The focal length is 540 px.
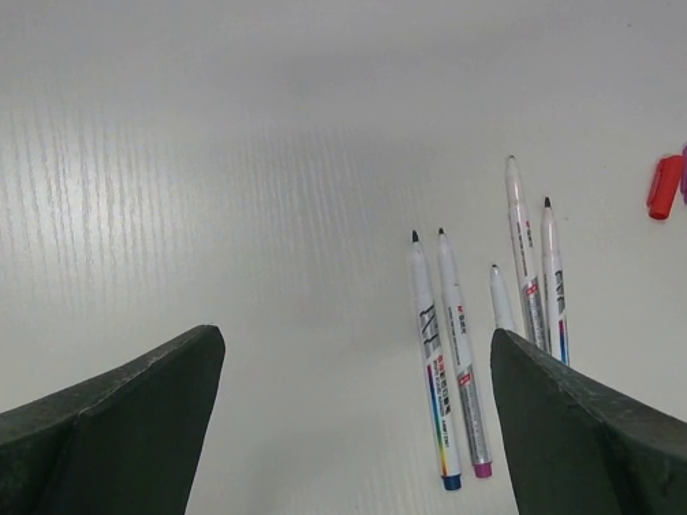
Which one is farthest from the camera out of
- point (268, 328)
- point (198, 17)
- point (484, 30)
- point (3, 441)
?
point (484, 30)

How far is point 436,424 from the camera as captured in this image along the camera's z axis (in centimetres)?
27.1

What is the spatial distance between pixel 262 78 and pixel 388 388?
177 millimetres

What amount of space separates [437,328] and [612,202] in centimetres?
13.6

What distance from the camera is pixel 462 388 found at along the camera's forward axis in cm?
27.5

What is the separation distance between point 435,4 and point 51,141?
0.223 metres

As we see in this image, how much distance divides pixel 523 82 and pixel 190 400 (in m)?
0.276

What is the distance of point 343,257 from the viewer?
0.922 feet

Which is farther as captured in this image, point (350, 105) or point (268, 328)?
point (350, 105)

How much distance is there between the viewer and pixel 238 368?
10.34 inches

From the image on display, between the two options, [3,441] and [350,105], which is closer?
[3,441]

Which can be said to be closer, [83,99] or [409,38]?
[83,99]

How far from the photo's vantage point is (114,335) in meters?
0.257

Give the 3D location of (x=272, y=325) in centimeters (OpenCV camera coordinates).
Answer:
(-3.5, 3.4, 26.9)

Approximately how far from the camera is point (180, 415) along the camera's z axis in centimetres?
12.5

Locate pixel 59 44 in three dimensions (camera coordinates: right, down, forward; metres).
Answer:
(-0.143, -0.107, 0.280)

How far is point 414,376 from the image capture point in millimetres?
275

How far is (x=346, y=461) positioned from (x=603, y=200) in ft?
0.694

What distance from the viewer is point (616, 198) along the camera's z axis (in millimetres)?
314

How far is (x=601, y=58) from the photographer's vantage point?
33.2 centimetres

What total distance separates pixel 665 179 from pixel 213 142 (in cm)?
26.4

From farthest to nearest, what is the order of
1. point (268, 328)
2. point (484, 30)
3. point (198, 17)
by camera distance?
point (484, 30)
point (198, 17)
point (268, 328)

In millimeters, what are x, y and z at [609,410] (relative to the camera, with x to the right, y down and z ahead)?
(44, 25, 85)
